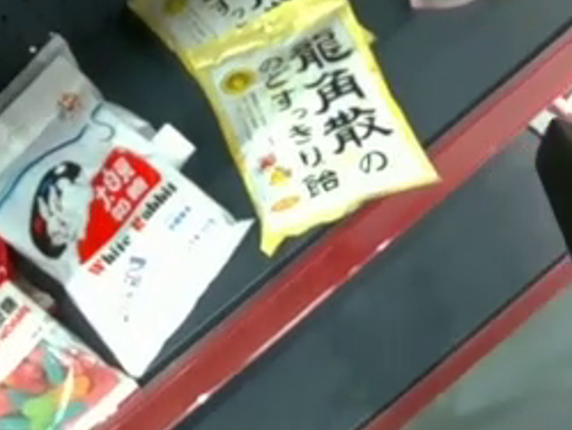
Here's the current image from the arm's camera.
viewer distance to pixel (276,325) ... 565 mm.
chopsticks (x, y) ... Can't see any chopsticks.
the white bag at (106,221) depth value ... 545 mm.
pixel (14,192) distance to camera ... 553 mm.
